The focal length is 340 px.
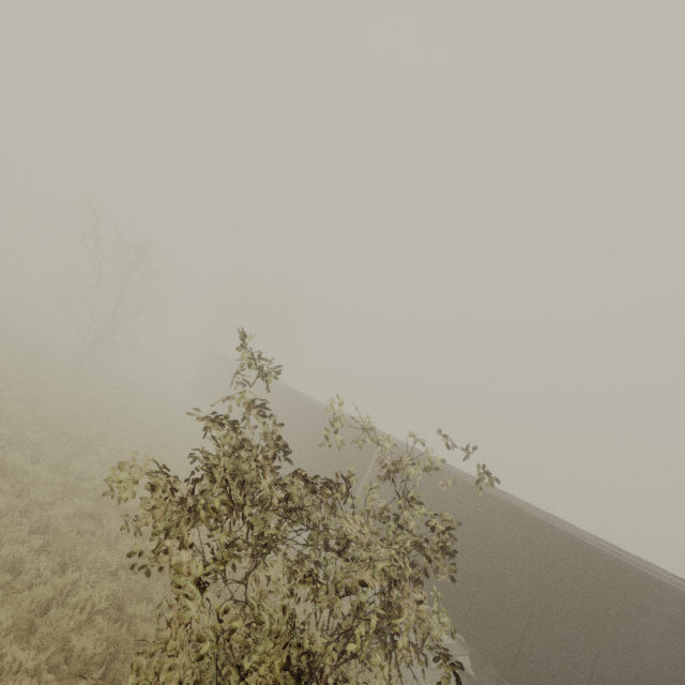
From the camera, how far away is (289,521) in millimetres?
4305

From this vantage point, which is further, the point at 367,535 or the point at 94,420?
the point at 94,420

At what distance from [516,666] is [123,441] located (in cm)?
1550

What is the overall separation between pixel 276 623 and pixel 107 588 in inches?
227

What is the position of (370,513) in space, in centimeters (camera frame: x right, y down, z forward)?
(42, 253, 508)

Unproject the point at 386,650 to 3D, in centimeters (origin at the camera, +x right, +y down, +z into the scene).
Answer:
(54, 375, 417)

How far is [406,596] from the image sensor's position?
421 cm

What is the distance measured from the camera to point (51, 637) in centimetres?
559

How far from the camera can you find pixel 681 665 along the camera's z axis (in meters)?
6.50

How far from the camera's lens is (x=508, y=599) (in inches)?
344

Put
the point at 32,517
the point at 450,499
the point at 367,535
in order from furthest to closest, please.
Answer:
the point at 450,499, the point at 32,517, the point at 367,535

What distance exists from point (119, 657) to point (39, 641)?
126cm

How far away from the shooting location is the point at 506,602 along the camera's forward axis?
8750 mm

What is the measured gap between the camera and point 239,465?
3582 mm

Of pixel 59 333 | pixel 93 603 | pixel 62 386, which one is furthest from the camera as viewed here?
pixel 59 333

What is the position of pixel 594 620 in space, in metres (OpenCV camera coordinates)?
(5.55, 6.12, 7.55)

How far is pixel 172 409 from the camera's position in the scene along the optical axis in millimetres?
24594

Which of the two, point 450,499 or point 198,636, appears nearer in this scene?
point 198,636

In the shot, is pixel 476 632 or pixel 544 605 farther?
pixel 476 632

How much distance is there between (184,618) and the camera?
2.52 m

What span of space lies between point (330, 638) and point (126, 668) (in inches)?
162
